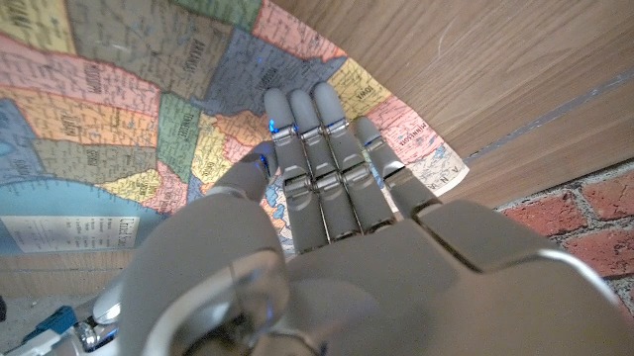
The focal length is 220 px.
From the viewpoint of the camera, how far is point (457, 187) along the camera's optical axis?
282 millimetres

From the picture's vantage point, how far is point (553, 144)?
0.238 metres

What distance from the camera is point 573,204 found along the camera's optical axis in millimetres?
369

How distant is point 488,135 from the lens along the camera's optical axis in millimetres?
206

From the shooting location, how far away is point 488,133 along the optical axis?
0.667 feet

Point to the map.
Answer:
(119, 129)

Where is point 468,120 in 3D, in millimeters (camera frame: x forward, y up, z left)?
(183, 49, -130)

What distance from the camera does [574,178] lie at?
0.321 meters

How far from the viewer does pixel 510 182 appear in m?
0.296

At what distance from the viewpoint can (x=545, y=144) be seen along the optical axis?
0.772 feet
